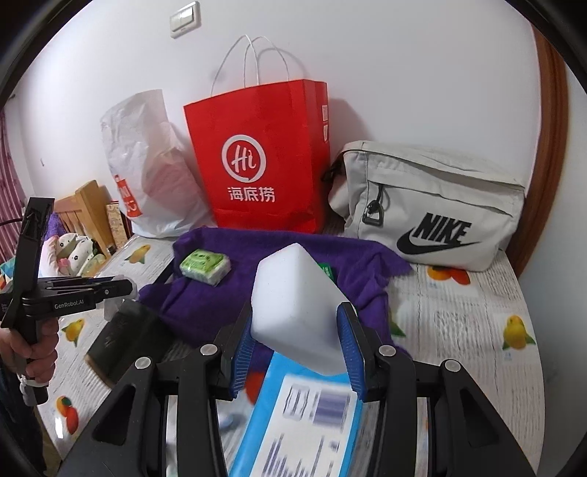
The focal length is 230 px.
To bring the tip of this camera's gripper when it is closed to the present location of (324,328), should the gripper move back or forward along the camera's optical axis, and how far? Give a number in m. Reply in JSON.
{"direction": "back", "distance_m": 0.028}

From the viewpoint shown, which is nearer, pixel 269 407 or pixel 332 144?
pixel 269 407

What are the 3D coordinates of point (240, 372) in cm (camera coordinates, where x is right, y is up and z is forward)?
(-2.1, -4.4, 7.1)

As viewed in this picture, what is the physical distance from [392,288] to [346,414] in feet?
0.687

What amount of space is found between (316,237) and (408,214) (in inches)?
5.86

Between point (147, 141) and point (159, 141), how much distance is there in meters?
0.028

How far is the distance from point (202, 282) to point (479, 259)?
1.515 feet

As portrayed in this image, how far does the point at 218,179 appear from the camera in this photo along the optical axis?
0.386 metres

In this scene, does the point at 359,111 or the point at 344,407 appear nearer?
the point at 344,407

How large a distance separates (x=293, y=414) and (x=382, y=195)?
297 mm

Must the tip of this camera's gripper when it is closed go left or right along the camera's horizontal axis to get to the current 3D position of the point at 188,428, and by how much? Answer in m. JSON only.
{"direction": "left", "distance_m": 0.029}

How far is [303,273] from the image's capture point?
0.361 feet

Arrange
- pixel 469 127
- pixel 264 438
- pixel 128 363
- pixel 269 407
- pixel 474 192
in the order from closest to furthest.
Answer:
1. pixel 264 438
2. pixel 269 407
3. pixel 128 363
4. pixel 474 192
5. pixel 469 127

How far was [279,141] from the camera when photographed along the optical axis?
0.306 m

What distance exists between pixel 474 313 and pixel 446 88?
1.276 ft

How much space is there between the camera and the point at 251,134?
31.0 cm

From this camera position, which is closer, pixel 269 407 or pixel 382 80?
pixel 269 407

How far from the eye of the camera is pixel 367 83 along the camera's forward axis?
313mm

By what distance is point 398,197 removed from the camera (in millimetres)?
297

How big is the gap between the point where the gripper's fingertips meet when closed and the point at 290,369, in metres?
0.081

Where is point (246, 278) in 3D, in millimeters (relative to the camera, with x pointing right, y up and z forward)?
(-81, -45, 344)

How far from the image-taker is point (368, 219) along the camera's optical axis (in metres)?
0.330

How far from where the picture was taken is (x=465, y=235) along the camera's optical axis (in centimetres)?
27.3

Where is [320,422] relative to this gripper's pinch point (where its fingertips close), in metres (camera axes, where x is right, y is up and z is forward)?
(0.016, -0.097, 0.007)

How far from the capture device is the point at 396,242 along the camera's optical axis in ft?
1.058

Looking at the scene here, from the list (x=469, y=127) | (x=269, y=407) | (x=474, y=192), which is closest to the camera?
(x=269, y=407)

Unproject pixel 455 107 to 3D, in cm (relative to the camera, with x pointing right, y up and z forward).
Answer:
(29.2, 26.4, 28.1)
